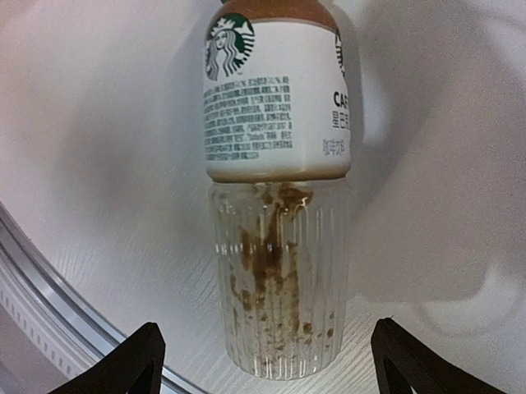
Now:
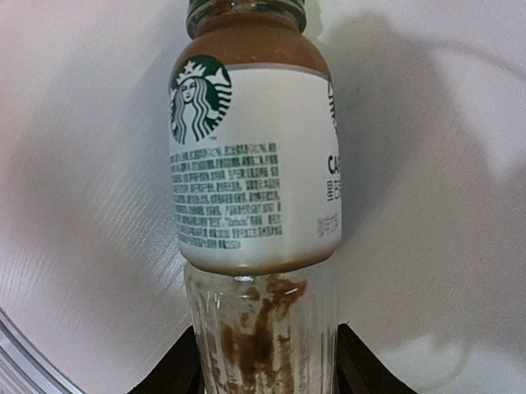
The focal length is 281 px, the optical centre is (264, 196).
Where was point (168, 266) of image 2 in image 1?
hidden
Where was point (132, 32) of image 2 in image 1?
[166, 9]
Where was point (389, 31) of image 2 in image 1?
out of view
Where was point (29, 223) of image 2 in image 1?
[85, 187]
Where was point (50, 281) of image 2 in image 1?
[106, 237]
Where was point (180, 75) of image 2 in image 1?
[214, 28]
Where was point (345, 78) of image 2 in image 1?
[360, 27]
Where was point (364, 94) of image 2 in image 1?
[379, 40]
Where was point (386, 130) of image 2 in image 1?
[403, 69]
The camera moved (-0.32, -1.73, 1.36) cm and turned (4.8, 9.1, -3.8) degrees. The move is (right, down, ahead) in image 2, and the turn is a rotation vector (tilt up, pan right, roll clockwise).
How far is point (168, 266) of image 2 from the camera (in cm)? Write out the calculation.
Same point in image 1: hidden, so can't triangulate
Estimated depth ≈ 11.9 cm
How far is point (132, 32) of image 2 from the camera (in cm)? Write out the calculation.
Same point in image 1: (166, 9)
Lens distortion: too large to triangulate
Estimated depth ≈ 11.2 cm
